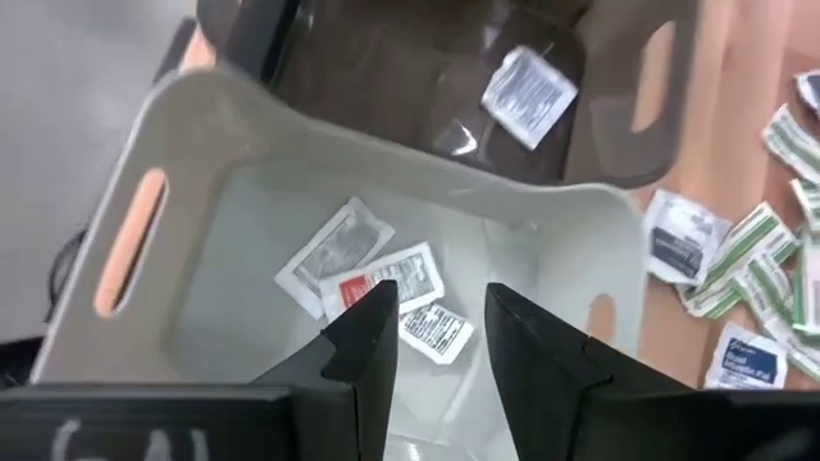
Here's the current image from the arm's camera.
Work out the vector from the gripper's fingertips to the green-and-white bandage packet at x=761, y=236, giving x, y, z in centimetres along the camera axes x forward, y left, z up. Answer: (14.5, -20.7, 1.8)
Work out the vector from the gripper's fingertips to the barcoded white label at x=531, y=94, giving x, y, z in centimetres along the camera axes x forward, y left, z up. Answer: (13.7, -6.1, 10.2)
